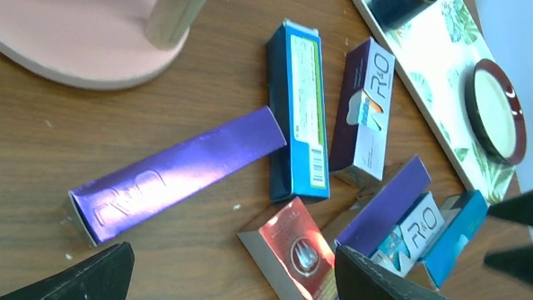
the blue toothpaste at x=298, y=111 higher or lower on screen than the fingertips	higher
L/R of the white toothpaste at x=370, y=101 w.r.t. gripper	right
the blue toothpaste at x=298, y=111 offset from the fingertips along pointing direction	0.216 metres
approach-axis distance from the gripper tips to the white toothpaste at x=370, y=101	0.282 metres
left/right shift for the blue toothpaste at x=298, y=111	right by 0.057 metres
